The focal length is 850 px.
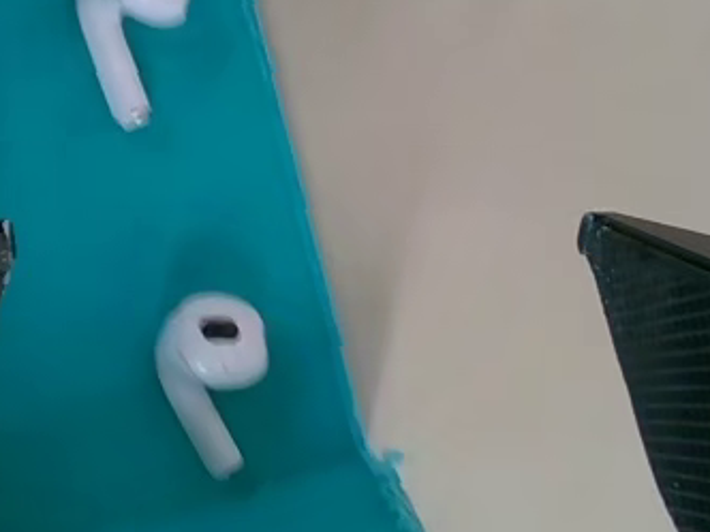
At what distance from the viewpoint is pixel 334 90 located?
18.6 cm

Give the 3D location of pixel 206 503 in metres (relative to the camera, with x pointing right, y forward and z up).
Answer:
(-0.032, 0.184, -0.051)

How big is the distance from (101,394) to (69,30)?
0.077 metres

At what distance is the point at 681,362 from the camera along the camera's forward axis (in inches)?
3.46

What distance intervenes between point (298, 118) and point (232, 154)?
0.056 feet

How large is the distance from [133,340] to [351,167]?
6.1 centimetres

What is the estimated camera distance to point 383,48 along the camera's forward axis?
18.8cm

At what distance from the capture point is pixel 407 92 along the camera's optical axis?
19.0 cm

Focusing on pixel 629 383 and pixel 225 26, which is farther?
pixel 225 26

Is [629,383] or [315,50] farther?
[315,50]

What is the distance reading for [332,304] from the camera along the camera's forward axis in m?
0.190

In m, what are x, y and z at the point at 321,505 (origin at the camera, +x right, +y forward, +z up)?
(-0.007, 0.182, -0.050)

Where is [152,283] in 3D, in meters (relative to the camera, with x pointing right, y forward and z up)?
(-0.043, 0.179, -0.004)

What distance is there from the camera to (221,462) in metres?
0.174

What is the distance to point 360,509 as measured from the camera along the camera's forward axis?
179 millimetres

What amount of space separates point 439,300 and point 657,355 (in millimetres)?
104

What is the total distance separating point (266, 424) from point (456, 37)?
9.7 cm

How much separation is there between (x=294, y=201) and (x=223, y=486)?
0.063 m

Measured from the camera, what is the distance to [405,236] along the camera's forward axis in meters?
0.193

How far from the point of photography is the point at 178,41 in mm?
173
